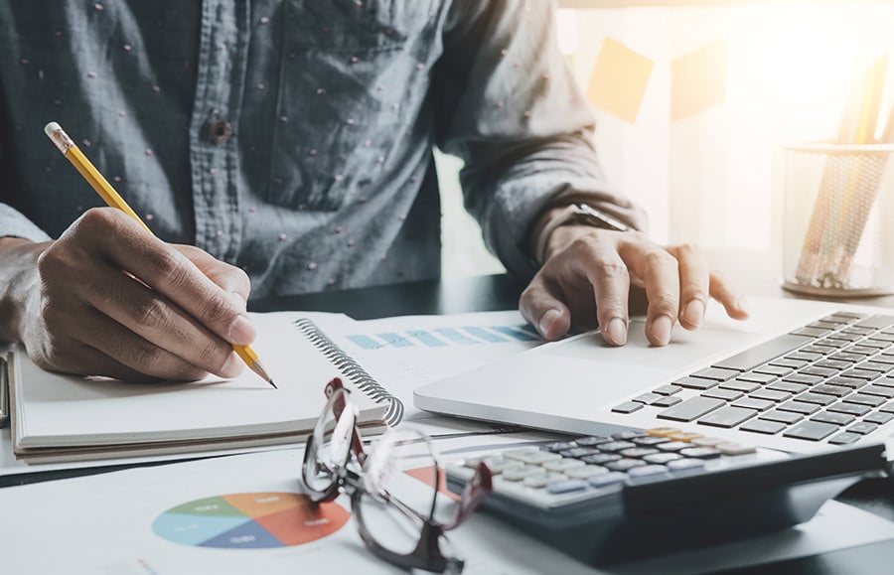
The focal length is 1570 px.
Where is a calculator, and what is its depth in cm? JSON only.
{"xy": [660, 490], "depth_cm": 56.5}
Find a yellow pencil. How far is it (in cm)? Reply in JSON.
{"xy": [123, 206], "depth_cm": 82.6}
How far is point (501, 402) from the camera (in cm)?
73.5
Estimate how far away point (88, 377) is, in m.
0.796
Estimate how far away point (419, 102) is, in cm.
126.1
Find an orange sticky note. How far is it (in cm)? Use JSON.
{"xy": [619, 80], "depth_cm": 159.0}
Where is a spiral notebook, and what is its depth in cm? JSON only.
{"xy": [192, 405], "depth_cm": 74.5}
